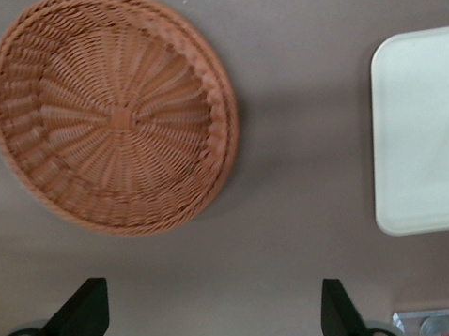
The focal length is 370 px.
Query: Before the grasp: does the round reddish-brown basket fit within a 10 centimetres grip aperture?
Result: No.
